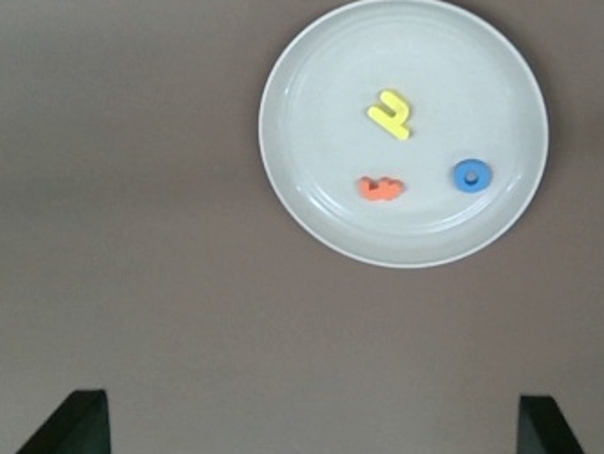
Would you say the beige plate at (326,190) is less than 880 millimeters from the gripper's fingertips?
Yes
